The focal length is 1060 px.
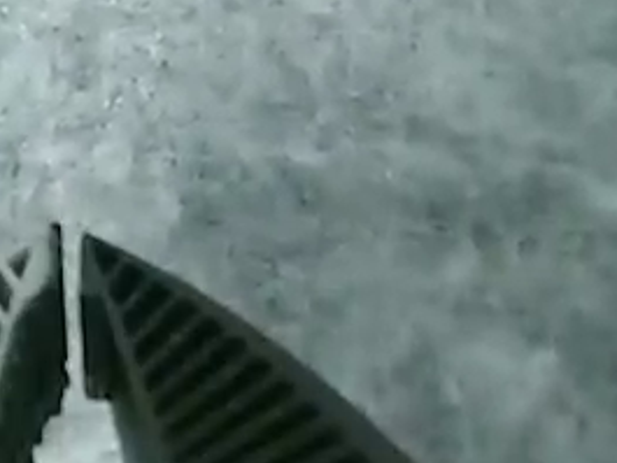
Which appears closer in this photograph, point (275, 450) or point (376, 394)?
point (275, 450)

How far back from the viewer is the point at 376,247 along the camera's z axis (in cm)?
13.7

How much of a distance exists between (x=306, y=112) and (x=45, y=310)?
4.3cm

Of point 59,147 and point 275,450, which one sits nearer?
point 275,450

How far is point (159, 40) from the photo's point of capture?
138 mm

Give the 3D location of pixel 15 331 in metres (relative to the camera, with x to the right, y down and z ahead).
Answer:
(-0.030, 0.010, 0.106)

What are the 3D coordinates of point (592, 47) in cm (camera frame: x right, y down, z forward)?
(3.4, -2.3, 13.4)

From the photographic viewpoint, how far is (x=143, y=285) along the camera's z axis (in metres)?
0.116

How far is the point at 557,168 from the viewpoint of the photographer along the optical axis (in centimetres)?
13.5

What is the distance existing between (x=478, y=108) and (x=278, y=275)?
33 millimetres

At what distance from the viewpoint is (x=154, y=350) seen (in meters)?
0.107

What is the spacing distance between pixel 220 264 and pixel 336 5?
3.7 cm

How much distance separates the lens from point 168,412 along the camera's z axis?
99 millimetres

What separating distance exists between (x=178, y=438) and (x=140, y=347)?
0.014 meters

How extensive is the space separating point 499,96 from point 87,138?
0.175 ft

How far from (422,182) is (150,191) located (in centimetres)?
3.5

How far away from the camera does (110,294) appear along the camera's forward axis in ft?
0.380

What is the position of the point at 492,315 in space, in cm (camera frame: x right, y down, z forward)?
(2.2, 1.0, 13.6)

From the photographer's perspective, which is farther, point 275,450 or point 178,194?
point 178,194

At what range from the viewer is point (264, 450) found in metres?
0.094

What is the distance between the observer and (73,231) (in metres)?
0.140
